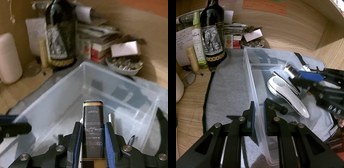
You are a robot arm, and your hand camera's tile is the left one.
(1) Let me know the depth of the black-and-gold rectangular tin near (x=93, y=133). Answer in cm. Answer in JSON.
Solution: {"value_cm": 10.9}
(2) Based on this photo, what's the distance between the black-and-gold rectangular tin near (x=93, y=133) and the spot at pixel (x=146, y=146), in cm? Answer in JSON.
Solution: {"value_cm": 13.7}
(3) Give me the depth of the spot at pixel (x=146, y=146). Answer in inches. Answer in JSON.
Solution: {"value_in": 6.7}
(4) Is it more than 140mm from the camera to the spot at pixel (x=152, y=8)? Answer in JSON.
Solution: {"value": true}
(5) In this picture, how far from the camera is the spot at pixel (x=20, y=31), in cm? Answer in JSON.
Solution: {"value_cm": 33.1}
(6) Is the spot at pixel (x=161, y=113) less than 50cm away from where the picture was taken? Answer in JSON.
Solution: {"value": true}
